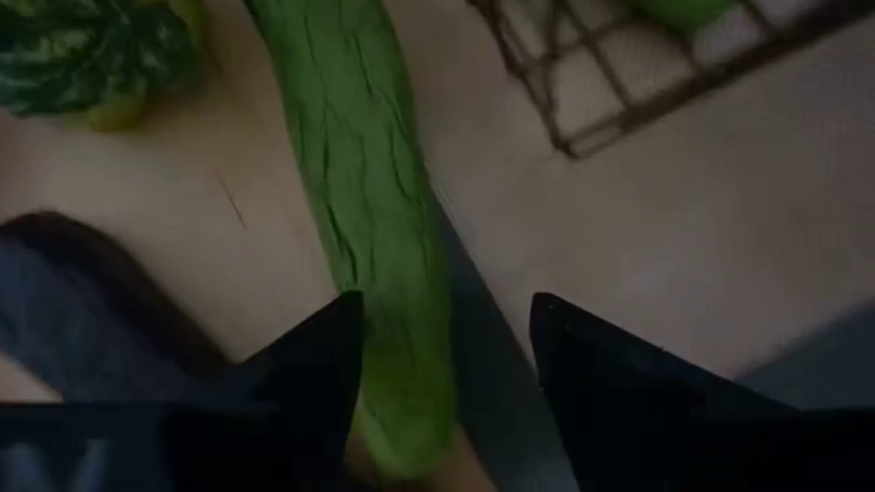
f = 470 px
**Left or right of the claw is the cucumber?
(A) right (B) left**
B

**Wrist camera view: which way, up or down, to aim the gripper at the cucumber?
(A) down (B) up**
B

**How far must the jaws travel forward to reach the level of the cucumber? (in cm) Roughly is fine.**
2 centimetres

